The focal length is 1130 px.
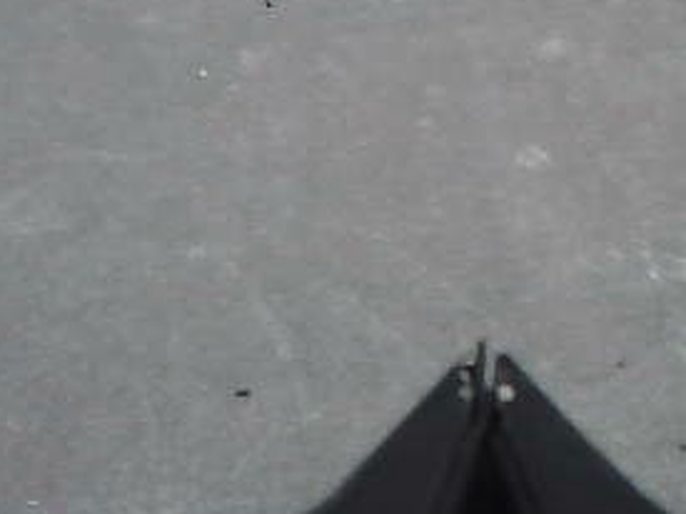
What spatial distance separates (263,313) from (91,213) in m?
0.08

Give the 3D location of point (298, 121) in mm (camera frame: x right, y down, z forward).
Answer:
(-17, -50, 422)

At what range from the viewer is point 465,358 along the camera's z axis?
31.2 centimetres

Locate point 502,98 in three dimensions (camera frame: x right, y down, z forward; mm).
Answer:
(61, -61, 427)

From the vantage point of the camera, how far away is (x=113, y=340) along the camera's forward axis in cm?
33.1

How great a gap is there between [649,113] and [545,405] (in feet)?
1.04

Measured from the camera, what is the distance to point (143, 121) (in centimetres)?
42.9

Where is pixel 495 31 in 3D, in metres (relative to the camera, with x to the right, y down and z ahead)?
(0.065, -0.097, 0.476)

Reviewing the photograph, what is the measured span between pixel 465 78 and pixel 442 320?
0.482 ft

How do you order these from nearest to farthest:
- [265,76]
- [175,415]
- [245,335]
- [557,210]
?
[175,415] → [245,335] → [557,210] → [265,76]

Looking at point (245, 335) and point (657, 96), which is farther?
point (657, 96)

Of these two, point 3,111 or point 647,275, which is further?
point 3,111

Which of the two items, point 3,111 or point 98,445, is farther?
point 3,111

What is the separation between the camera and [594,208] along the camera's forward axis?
1.194ft

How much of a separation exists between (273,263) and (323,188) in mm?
43

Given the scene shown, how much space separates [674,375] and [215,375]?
12.4 cm

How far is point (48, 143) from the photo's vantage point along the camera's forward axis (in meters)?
0.42

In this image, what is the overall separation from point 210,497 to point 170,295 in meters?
0.08

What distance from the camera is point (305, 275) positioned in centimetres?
34.7

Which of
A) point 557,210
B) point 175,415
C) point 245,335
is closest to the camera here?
point 175,415

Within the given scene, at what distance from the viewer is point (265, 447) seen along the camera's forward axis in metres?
0.29

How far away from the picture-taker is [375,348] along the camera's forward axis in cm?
31.9

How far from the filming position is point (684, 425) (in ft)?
0.94
